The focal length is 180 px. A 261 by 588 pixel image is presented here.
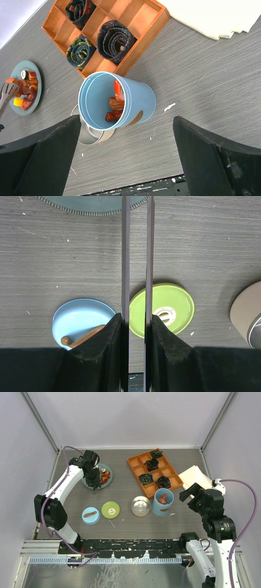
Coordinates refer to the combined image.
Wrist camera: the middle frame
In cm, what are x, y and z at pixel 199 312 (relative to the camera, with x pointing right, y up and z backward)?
(12.7, -3.3, -33.1)

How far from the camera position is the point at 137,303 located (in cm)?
28.9

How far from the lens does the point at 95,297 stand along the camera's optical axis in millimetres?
293

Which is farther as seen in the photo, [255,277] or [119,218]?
[255,277]

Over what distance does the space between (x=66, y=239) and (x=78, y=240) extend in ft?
0.049

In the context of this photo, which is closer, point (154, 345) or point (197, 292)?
point (154, 345)

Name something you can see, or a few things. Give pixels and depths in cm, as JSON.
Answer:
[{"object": "teal plate", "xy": [100, 201], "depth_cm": 20.7}, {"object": "table", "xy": [231, 239], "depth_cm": 26.3}]

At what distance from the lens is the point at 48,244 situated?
24.5cm

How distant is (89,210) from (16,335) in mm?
248

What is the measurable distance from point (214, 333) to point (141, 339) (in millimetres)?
151

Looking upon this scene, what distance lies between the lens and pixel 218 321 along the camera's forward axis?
348 mm

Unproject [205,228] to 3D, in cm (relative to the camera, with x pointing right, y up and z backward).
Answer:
(10.3, 9.1, -25.1)

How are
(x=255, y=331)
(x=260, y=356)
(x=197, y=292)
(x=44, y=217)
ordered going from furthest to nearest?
(x=255, y=331)
(x=197, y=292)
(x=44, y=217)
(x=260, y=356)

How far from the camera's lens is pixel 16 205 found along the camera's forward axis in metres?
0.218

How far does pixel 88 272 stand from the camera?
27.0 cm

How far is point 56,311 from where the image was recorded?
11.75 inches

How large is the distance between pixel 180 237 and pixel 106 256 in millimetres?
106

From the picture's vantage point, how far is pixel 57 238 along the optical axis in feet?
0.792
